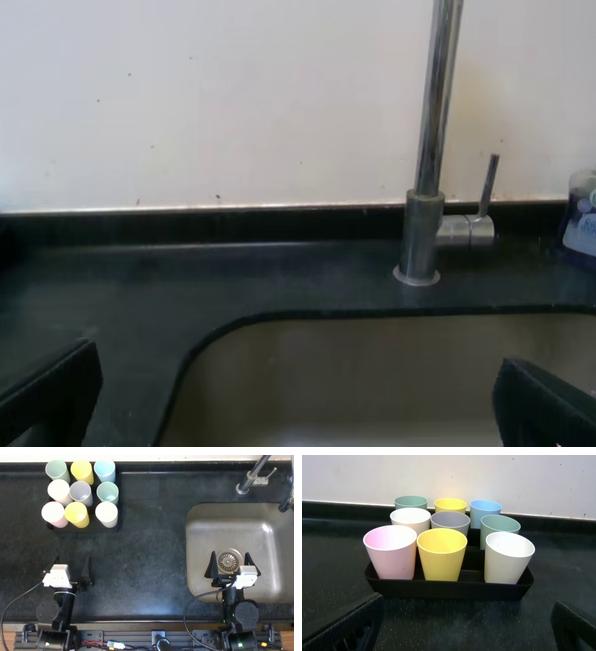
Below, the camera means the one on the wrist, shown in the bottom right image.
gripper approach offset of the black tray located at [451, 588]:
14 cm
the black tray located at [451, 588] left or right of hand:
Left
